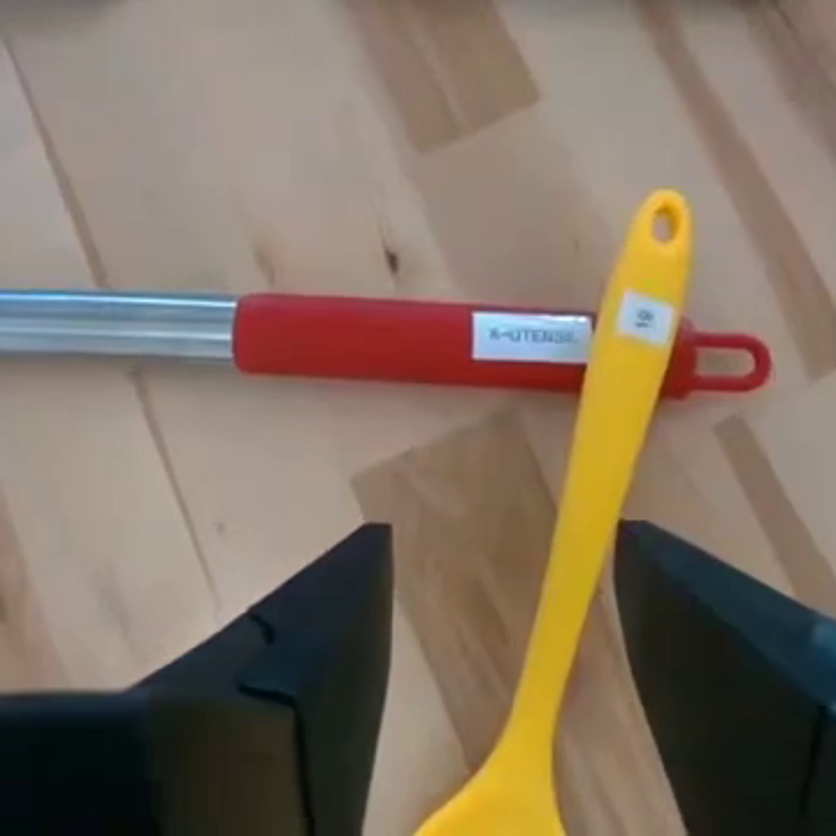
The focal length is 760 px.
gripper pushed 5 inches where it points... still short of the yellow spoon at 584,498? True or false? False.
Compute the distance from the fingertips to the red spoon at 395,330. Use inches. About 3.5 inches.
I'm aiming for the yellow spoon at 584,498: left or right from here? Right.
